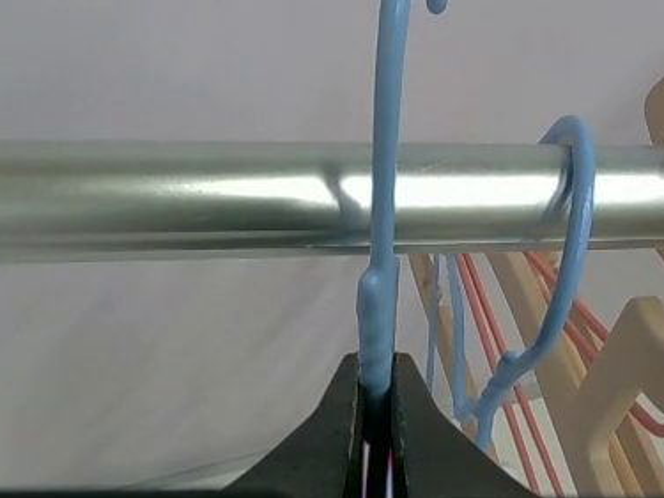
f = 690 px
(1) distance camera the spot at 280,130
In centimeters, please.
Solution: Approx. 41.1 centimeters.
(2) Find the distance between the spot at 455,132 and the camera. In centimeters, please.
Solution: Approx. 45.1 centimeters.
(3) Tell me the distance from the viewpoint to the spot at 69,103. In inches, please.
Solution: Approx. 14.3 inches.
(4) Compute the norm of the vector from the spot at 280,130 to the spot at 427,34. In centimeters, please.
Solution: Approx. 10.0 centimeters.
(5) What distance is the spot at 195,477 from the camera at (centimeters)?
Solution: Approx. 63.4 centimeters.
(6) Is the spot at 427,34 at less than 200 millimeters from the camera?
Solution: No.
